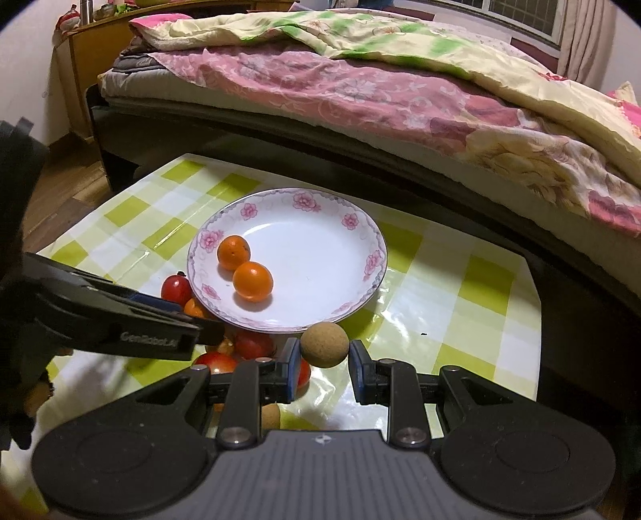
If I pad the canvas so the large red tomato located at (221, 363) ends up centred, which side needs no padding, right or left?
(A) left (B) right
(B)
Scanning the photo bottom row first and moving up, which gets encountered later, the large red tomato located at (221, 363) or the larger orange-red fruit located at (252, 280)?
(A) the large red tomato (B) the larger orange-red fruit
(B)
